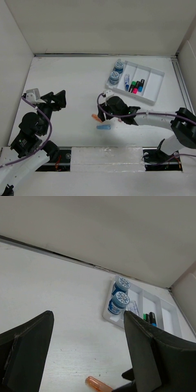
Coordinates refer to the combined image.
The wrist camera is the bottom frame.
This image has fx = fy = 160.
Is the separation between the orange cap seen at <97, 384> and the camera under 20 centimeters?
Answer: Nope
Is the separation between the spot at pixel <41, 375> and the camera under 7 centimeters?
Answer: Nope
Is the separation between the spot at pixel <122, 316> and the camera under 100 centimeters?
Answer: Yep
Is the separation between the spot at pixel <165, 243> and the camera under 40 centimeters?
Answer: Nope
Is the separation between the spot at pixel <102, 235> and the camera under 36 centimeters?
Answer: Nope
